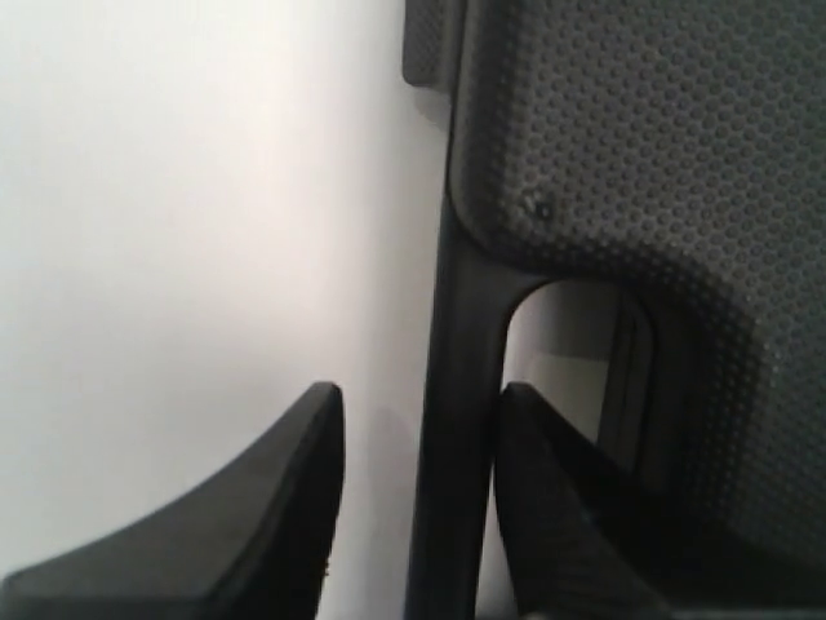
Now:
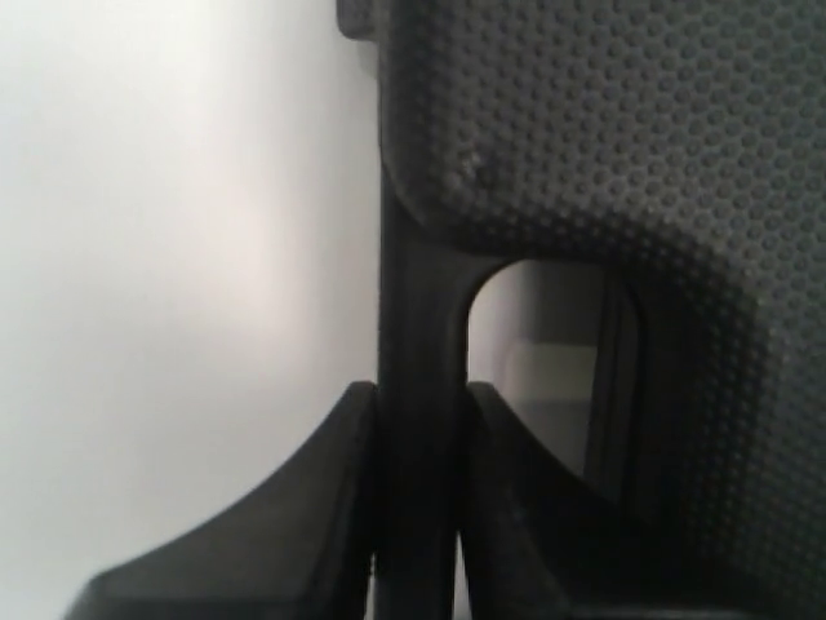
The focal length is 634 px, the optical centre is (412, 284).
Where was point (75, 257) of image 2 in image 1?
[94, 262]
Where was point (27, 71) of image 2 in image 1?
[61, 95]
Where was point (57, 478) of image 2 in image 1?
[63, 465]
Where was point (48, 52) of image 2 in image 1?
[81, 79]
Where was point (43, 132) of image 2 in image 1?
[72, 149]
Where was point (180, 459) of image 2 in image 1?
[178, 449]
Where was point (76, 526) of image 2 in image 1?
[78, 510]
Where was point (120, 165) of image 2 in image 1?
[140, 182]
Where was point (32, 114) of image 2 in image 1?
[63, 133]
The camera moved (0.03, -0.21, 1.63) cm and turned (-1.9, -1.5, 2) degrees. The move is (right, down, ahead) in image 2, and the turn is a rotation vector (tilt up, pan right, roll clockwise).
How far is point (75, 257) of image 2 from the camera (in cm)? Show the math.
Match in image 1: (94, 262)
Lens distortion: small
With the camera's turn undone = (94, 262) rotated by (1.9, 1.5, -2) degrees = (113, 252)
Shift in x = 113 - 75 = 38 px
Pixels from centre = 113 - 412 = -299 px
Depth = (focal length × move right - pixels from centre × move ahead) / shift = (634 × 0.03 - (-299) × 1.63) / 38 = (19.02 - (-487.37)) / 38 = 506.39 / 38 = 13.3 cm
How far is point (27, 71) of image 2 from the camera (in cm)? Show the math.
Match in image 1: (61, 95)
Lens distortion: small
With the camera's turn undone = (61, 95) rotated by (1.9, 1.5, -2) degrees = (72, 87)
Shift in x = 72 - 27 = 45 px
Pixels from centre = 72 - 412 = -340 px
Depth = (focal length × move right - pixels from centre × move ahead) / shift = (634 × 0.03 - (-340) × 1.63) / 45 = (19.02 - (-554.2)) / 45 = 573.22 / 45 = 12.7 cm
